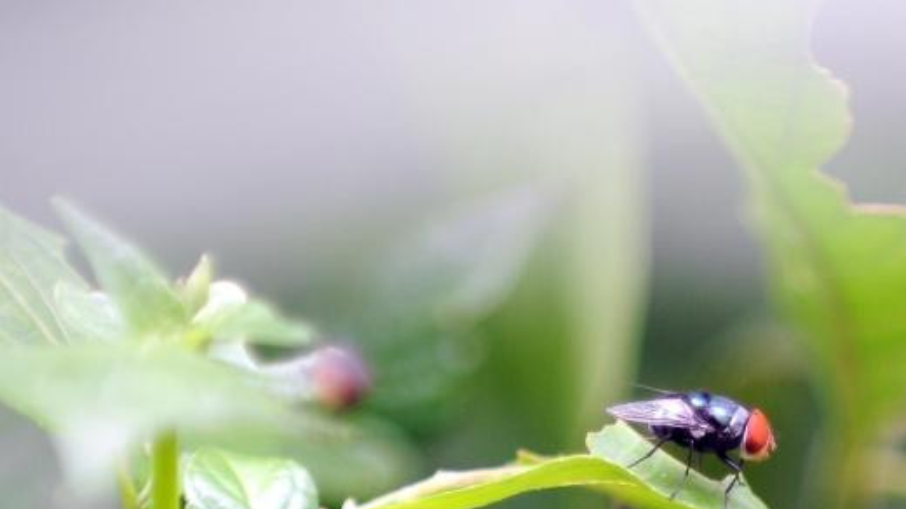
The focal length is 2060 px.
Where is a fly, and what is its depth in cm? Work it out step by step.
Pixel: (703, 431)
Edge pixels: (607, 408), (774, 450)
Size in the image = sqrt((774 - 607)**2 + (450 - 408)**2) = 172 px
Physical size ~ 1.0 cm
Distance = focal length * physical size / size in the image = 2060 * 1.0 / 172 = 12.0 cm
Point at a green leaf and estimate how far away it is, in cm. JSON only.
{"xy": [622, 488], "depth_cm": 10.9}
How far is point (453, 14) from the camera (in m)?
0.174
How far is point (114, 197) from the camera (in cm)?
16.8
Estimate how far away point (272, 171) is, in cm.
16.9
